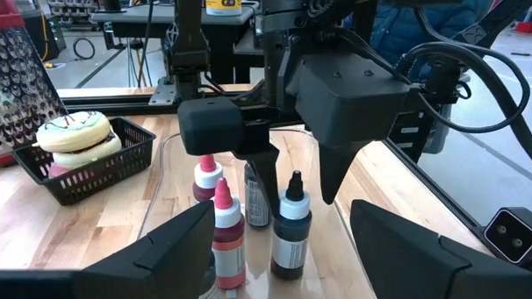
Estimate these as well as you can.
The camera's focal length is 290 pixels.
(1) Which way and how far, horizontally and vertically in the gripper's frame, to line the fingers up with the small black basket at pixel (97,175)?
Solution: left by 22.8 cm, down by 9.3 cm
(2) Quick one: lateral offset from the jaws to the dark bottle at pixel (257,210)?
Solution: left by 1.2 cm
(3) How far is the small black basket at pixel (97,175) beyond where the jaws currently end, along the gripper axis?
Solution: 25.0 cm
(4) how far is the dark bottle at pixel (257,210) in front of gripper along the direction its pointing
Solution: 19.0 cm
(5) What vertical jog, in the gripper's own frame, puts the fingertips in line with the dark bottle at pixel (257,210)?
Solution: down by 11.0 cm
